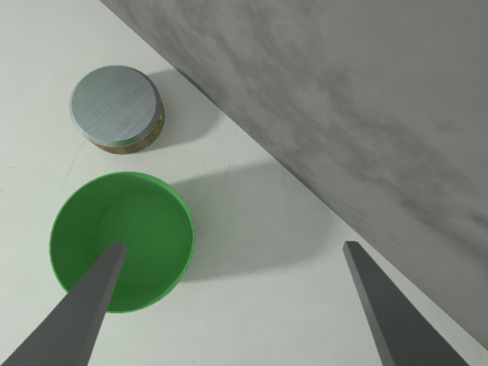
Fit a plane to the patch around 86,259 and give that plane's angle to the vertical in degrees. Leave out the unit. 7
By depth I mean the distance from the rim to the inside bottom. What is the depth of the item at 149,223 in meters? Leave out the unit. 0.07
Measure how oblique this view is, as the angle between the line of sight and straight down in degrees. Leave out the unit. 13
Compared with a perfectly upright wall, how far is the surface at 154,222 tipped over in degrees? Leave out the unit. 90
